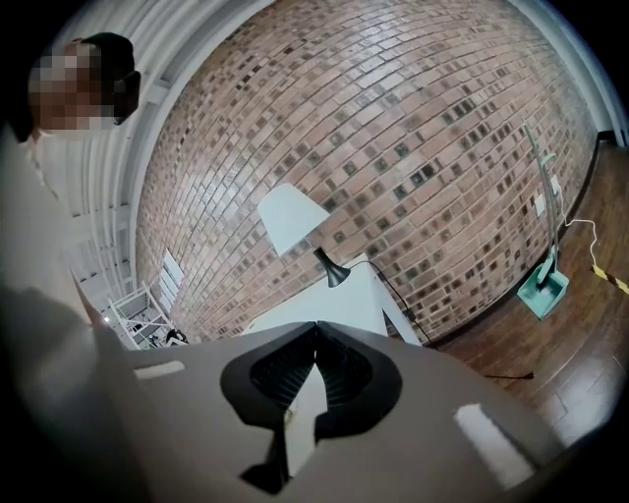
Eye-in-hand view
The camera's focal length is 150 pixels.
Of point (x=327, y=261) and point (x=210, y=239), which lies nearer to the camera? point (x=327, y=261)
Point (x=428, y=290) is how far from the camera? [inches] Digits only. 22.0
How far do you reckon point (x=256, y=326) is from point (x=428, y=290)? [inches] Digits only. 33.9
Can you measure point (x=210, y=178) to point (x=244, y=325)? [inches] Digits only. 38.9
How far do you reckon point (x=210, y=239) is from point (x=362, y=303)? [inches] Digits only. 34.9
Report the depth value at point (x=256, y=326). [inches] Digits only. 27.7
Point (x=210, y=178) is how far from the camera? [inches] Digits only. 26.1
